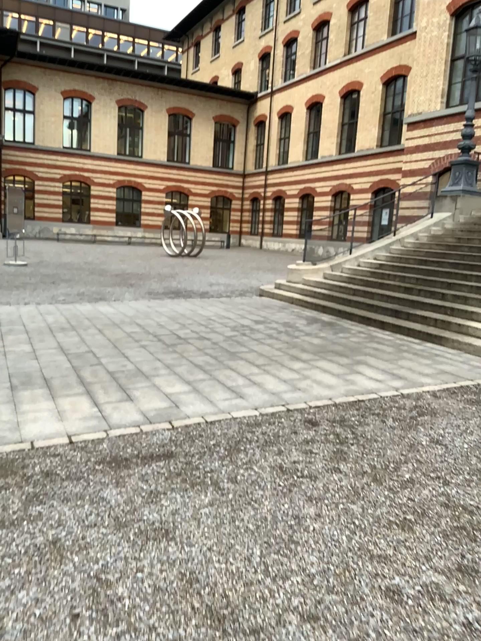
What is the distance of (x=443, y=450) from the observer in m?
3.67

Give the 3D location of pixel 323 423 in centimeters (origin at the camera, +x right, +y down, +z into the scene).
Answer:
(65, 86, 418)

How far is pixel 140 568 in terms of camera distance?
2.33 m

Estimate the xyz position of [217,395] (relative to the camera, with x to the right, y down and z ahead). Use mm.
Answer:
(-187, 714, 4656)

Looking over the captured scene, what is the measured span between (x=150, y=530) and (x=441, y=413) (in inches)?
109

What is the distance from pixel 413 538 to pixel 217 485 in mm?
1094

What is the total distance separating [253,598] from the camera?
2.16 m

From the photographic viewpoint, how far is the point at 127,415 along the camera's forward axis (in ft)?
13.6

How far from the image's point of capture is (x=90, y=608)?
6.78 ft

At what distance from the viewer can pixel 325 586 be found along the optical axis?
2.26 meters

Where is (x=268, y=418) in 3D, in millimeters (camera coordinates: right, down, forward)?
(226, 830, 4250)

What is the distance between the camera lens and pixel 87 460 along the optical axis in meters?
3.40

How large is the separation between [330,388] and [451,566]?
2594 mm

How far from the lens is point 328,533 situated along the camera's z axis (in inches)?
104

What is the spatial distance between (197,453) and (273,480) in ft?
1.99

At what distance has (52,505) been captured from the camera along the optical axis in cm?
284
